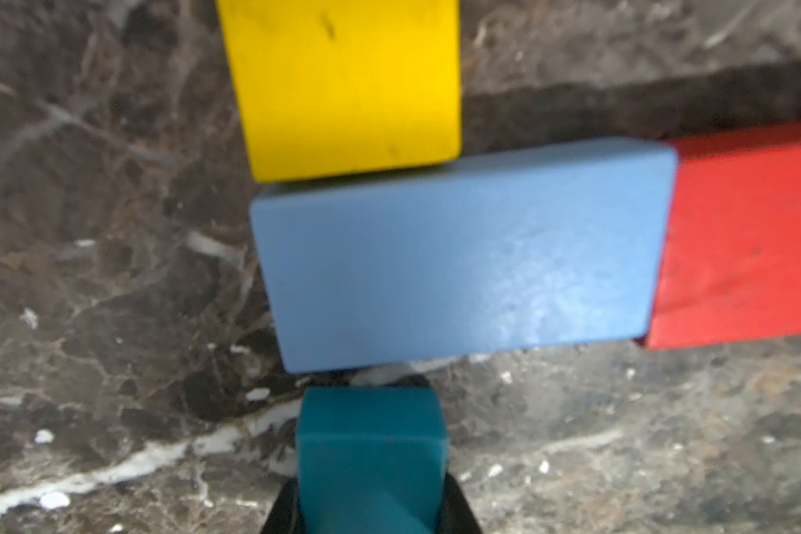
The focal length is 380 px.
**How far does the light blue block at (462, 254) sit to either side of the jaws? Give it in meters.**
right 0.015

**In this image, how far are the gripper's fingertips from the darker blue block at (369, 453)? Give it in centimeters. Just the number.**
2.9

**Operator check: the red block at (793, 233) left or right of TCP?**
right

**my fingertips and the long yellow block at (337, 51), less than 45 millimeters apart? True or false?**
false

